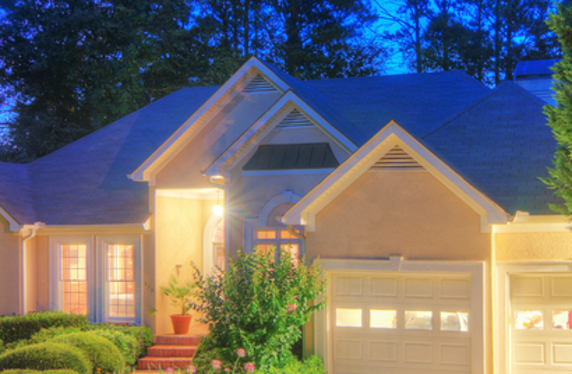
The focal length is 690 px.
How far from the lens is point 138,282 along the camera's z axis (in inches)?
690

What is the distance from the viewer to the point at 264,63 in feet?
56.2

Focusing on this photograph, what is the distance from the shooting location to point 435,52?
3457 centimetres

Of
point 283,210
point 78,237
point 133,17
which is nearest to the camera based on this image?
point 283,210

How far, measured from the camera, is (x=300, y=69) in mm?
35171

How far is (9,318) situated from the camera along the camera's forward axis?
1638 centimetres

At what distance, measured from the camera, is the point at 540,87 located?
64.9 ft

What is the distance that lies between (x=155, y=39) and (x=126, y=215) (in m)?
17.5

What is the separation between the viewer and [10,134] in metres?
33.8

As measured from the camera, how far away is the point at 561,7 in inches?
418

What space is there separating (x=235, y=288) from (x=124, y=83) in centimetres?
2242

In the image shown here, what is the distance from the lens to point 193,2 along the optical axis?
125ft

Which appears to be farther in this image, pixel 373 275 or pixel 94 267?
pixel 94 267

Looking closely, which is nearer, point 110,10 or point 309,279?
point 309,279

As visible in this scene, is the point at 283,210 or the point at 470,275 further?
the point at 283,210

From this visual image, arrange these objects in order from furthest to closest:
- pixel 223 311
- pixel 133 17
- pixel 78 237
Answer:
1. pixel 133 17
2. pixel 78 237
3. pixel 223 311

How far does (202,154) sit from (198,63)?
55.8 ft

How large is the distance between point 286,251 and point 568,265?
4.82 meters

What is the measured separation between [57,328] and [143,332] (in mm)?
1830

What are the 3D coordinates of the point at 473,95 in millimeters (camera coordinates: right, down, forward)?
(5084, -2452, 18319)

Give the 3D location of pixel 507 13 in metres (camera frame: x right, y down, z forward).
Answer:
(10.96, -8.55, 33.52)

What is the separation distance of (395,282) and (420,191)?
5.59 ft

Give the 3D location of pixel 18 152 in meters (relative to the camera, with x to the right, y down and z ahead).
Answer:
(-11.82, -1.48, 33.01)
